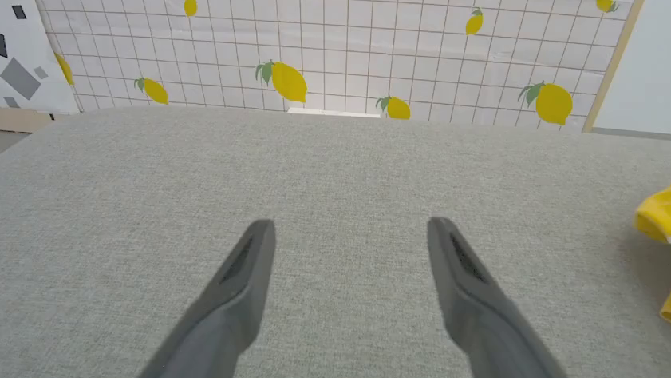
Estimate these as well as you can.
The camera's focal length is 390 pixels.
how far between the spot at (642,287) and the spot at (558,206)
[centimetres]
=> 7.3 cm
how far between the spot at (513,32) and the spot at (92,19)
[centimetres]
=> 89.5 cm
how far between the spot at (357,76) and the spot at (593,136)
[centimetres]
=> 56.6 cm
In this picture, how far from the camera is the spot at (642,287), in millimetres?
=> 203 mm
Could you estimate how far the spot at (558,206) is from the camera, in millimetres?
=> 261 mm
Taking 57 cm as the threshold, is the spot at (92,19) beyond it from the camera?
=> yes
